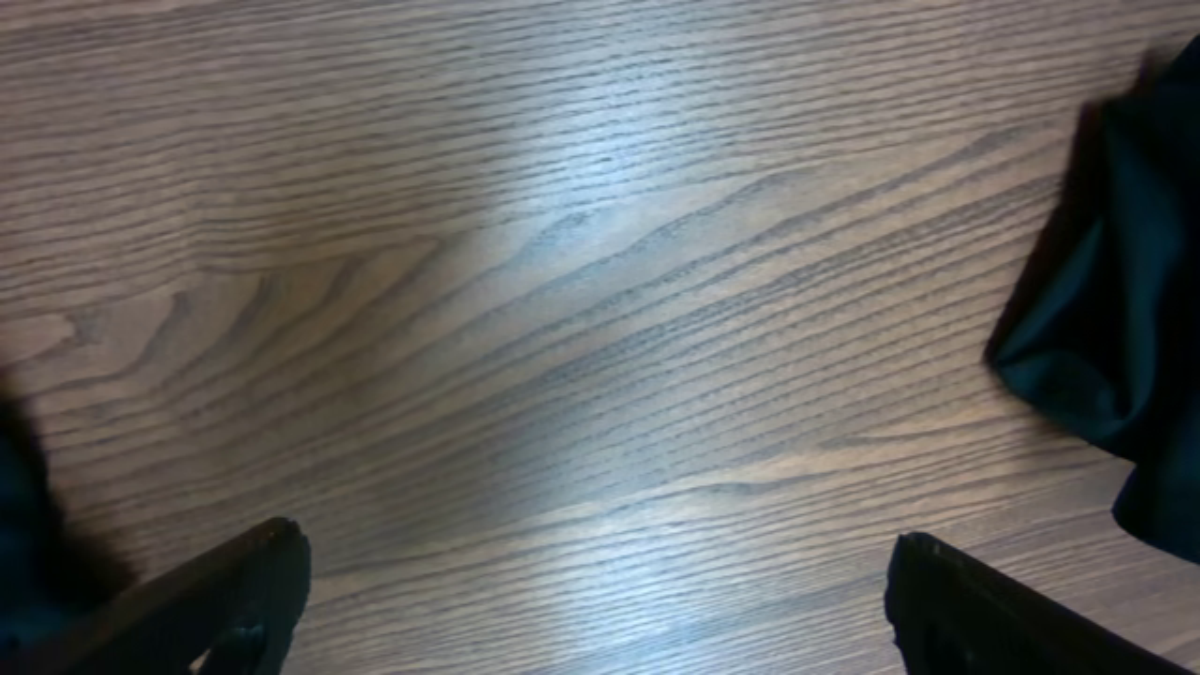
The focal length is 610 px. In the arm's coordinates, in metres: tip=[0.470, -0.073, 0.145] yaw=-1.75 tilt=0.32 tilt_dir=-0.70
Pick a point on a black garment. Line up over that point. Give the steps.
Black garment: pixel (1094, 357)
Going straight down, the gripper lands at: (538, 355)
Error right in the image: about 0.238 m
Error up in the image: about -0.003 m
Image right, in the arm's axes = (cos(yaw), sin(yaw)) = (cos(-1.75), sin(-1.75)) = (-0.178, -0.984)
Image up, in the arm's axes = (-sin(yaw), cos(yaw)) = (0.984, -0.178)
Move = error right * image right + error up * image up = 0.238 * (-0.178, -0.984) + (-0.003) * (0.984, -0.178) = (-0.045, -0.234) m
New position = tip + move = (0.470, -0.073) + (-0.045, -0.234) = (0.425, -0.307) m
Distance to move = sqrt((-0.045)^2 + (-0.234)^2) = 0.238 m
Lined up already (within 0.02 m)? 0.238 >= 0.02, so no
